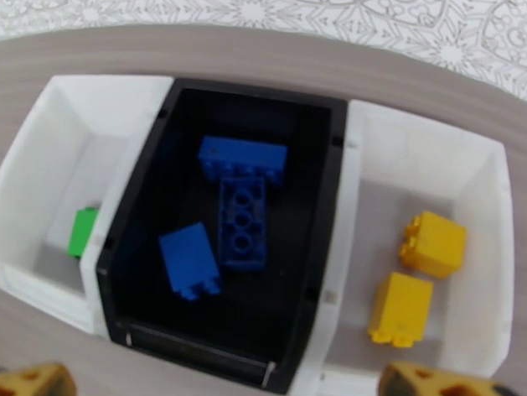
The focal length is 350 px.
> If the arm picks up objects in order from the left of the image to the right, which does it grab first, the blue lego located at (189, 262) or the yellow lego located at (434, 247)?
the blue lego
> If a box is put right beside the yellow lego located at (434, 247) on its left-hand side in the picture, is it horizontally closer to the blue lego located at (189, 262) than the yellow lego located at (434, 247) is?
yes
